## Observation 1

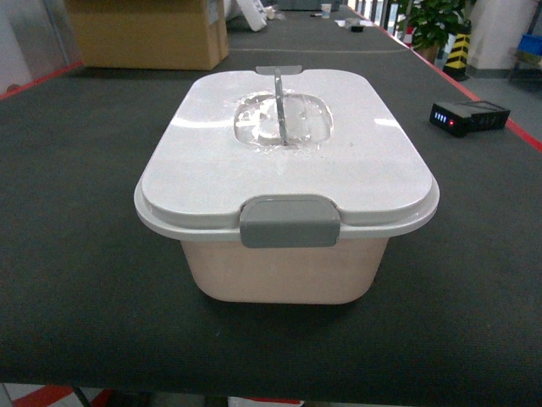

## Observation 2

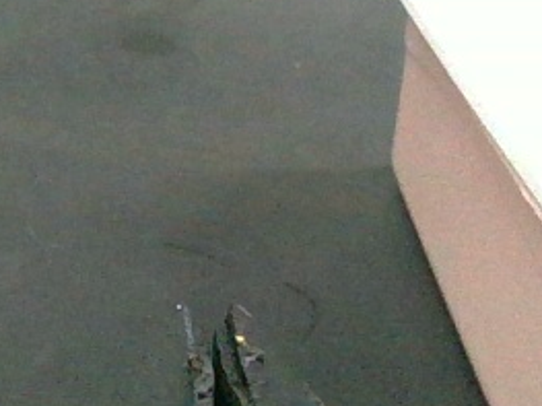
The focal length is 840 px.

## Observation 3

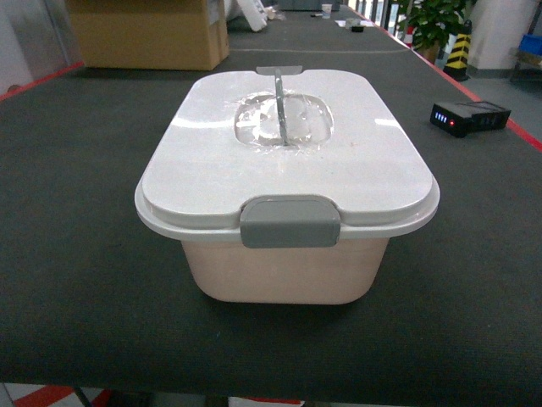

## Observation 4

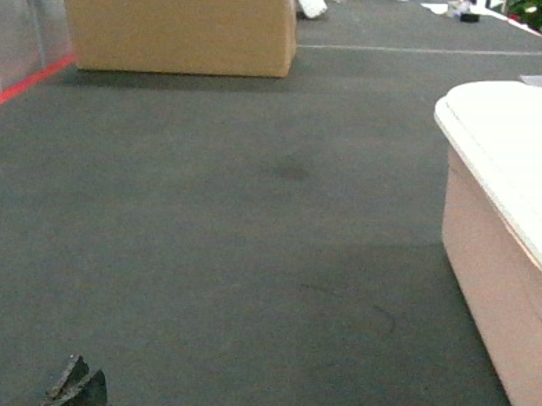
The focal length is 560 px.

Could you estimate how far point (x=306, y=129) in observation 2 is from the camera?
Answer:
0.578 metres.
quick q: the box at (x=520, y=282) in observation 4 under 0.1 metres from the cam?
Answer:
No.
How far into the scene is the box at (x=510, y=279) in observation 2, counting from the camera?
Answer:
0.344 metres.
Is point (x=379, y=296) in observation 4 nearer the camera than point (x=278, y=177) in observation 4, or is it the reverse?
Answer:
Point (x=379, y=296) in observation 4.
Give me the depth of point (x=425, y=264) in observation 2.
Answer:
0.469 metres.
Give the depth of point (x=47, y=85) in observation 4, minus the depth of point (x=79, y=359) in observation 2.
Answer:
0.749 metres.
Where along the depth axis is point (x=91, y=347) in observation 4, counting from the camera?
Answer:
0.424 metres.
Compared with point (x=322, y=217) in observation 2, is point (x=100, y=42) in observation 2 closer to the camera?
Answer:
No.
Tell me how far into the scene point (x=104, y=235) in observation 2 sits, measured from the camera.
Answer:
0.460 metres.
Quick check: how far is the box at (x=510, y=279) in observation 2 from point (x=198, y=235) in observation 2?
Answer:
0.182 metres.
